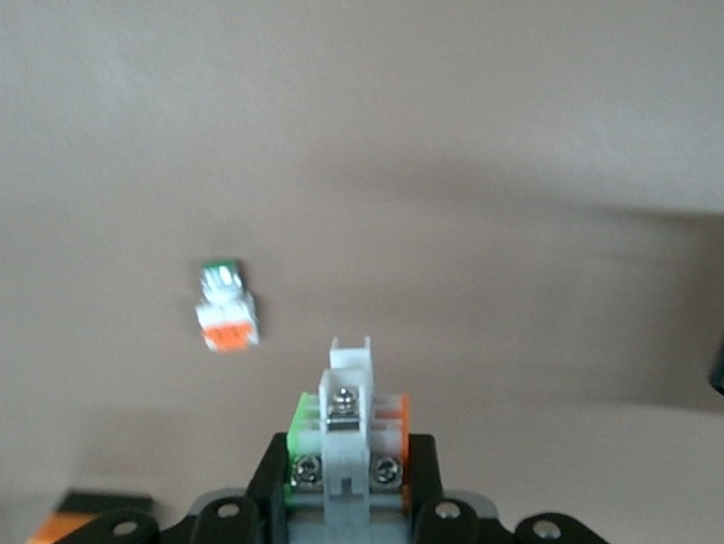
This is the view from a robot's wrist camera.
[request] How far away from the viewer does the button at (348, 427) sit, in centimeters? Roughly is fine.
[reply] 13 cm
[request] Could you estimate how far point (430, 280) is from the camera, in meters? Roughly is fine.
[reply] 0.45 m
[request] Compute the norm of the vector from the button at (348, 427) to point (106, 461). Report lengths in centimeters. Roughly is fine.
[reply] 41 cm
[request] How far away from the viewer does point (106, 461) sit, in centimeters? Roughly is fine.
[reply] 47 cm
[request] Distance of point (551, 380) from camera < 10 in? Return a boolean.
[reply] false
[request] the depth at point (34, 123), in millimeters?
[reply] 405 mm
